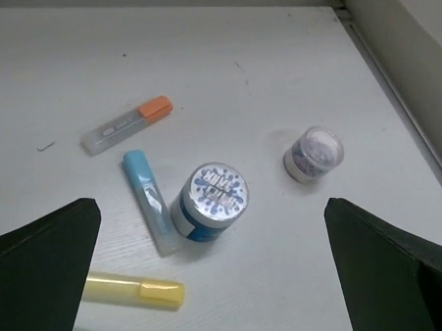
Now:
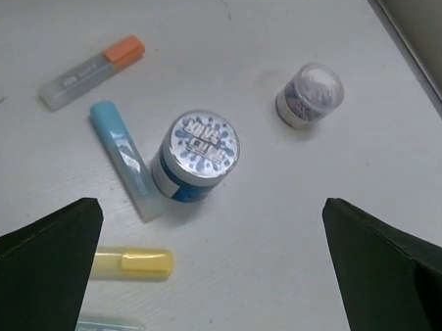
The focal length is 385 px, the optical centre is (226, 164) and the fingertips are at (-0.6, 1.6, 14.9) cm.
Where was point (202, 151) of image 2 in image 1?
[216, 197]
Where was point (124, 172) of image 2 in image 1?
[148, 212]
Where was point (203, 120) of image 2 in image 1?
[219, 171]
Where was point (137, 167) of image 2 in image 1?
[159, 208]
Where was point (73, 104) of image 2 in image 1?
[109, 150]
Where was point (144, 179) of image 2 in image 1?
[164, 219]
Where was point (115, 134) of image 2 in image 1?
[142, 178]
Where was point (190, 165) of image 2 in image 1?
[206, 208]
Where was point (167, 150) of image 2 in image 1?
[186, 195]
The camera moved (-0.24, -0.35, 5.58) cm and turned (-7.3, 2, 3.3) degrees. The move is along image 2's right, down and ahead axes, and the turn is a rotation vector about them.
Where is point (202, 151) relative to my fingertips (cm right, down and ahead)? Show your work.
In image 1: (216, 197)
Lens distortion: small
Without the rotation = (216, 197) rotated by (7.3, -2, -3.3) degrees = (203, 149)
Shift in y = 149 - 151 = -2 px, too small to triangulate
Depth by eye ≈ 32.0 cm
Right of the camera = (x - centre x) × depth / focal length = (202 - 226) × 32.0 / 385 = -2.0 cm
Down from the camera = (y - centre y) × depth / focal length = (151 - 164) × 32.0 / 385 = -1.1 cm
Offset = (right, down, depth) - fingertips = (-2.0, -1.1, 32.0) - (-0.6, 1.6, 14.9) = (-1.4, -2.7, 17.1) cm
If I closed now, would that point be between the fingertips? no
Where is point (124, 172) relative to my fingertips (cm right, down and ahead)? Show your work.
In image 1: (148, 212)
Lens distortion: small
Without the rotation = (148, 212) rotated by (7.3, -2, -3.3) degrees = (136, 168)
Shift in x = 136 - 124 = 12 px
Pixels from centre = 136 - 226 = -90 px
Depth = (focal length × move right - pixels from centre × move ahead) / shift = (385 × (-0.24) - (-90) × 5.58) / 12 = (-92.4 - (-502.2)) / 12 = 409.8 / 12 = 34.1 cm
Right of the camera = (x - centre x) × depth / focal length = (124 - 226) × 34.1 / 385 = -9.0 cm
Down from the camera = (y - centre y) × depth / focal length = (172 - 164) × 34.1 / 385 = 0.7 cm
Offset = (right, down, depth) - fingertips = (-9.0, 0.7, 34.1) - (-0.6, 1.6, 14.9) = (-8.4, -0.9, 19.2) cm
If I closed now, would that point be between the fingertips? no
